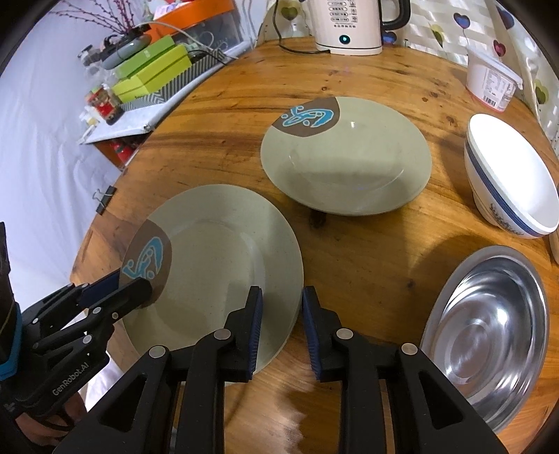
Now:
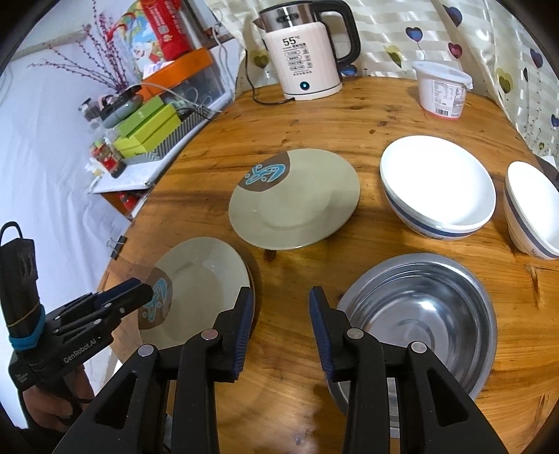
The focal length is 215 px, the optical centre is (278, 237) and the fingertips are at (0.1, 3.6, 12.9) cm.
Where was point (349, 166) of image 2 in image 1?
[415, 128]
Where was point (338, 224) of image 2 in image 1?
[411, 194]
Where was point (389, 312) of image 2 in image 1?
[458, 310]
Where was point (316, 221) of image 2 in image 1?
[380, 185]
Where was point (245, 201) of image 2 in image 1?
[282, 146]
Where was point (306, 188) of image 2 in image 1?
[363, 143]
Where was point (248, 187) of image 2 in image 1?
[287, 129]
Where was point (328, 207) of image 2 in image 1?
[393, 171]
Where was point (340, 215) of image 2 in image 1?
[412, 183]
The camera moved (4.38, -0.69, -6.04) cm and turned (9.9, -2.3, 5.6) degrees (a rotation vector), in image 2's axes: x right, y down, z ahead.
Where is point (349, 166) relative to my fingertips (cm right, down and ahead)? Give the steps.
Match in image 1: (415, 128)
Lens distortion: too large to triangulate
Estimated depth ~ 22.5 cm
Right of the camera ~ 8.0 cm
Down from the camera ~ -8.1 cm
From the fingertips = (right, down, depth) - fingertips = (8.0, -8.1, 22.5) - (0.1, 3.6, 12.9) = (7.9, -11.7, 9.6) cm
Between the fingers? no
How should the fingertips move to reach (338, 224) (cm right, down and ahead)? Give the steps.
Match in image 1: (411, 194)
Lens distortion: too large to triangulate
Estimated depth ~ 18.9 cm
Right of the camera = (x - centre x) * depth / focal length = (338 - 278) * 18.9 / 215 = 5.3 cm
Down from the camera = (y - centre y) * depth / focal length = (224 - 237) * 18.9 / 215 = -1.1 cm
From the fingertips = (right, down, depth) - fingertips = (5.3, -1.1, 18.9) - (0.1, 3.6, 12.9) = (5.2, -4.7, 6.0) cm
Between the fingers? no
